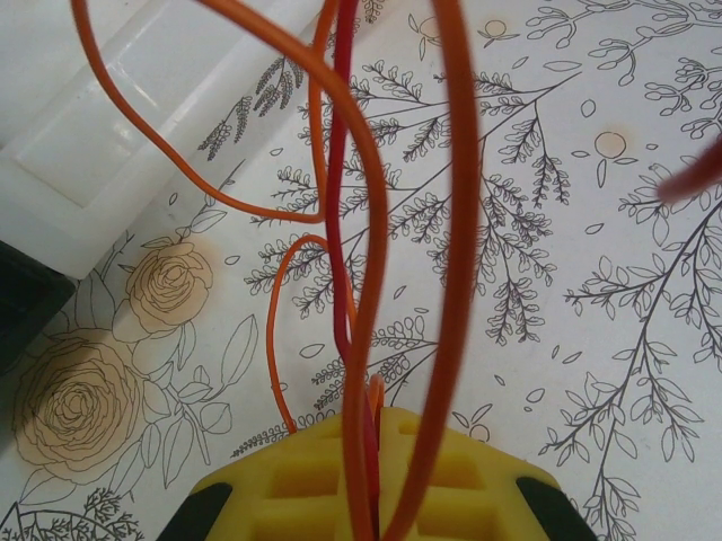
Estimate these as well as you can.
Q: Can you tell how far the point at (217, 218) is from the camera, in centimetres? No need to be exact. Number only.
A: 14
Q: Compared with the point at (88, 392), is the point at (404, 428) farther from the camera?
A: Nope
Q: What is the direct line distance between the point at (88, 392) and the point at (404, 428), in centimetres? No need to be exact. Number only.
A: 10
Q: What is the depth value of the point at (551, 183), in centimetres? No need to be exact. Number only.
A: 13
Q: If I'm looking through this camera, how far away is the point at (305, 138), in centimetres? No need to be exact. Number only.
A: 14
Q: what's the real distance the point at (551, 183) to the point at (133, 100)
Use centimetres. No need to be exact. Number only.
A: 11
